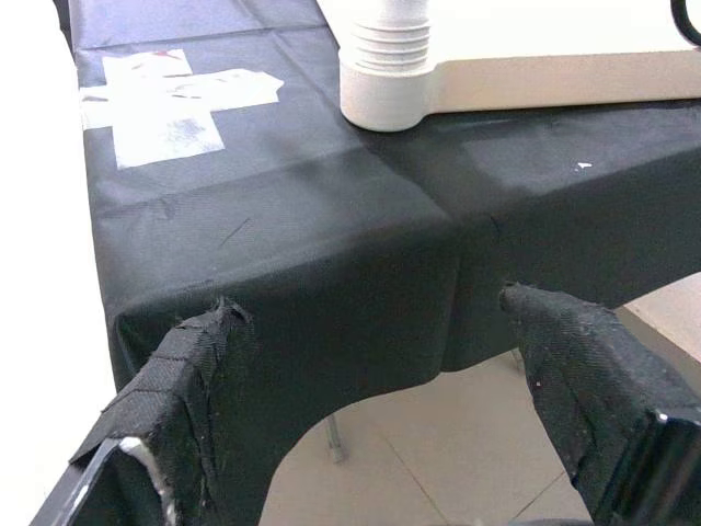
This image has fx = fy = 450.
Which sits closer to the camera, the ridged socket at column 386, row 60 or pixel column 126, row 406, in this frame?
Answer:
Pixel column 126, row 406
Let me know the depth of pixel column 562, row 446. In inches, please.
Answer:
Approximately 3.1 in
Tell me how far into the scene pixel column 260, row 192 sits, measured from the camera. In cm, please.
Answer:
Approximately 23.3 cm
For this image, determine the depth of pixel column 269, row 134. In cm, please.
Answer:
Approximately 26.9 cm
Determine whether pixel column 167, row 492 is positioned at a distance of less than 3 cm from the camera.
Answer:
No
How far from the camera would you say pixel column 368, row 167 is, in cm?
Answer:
Approximately 25.3 cm
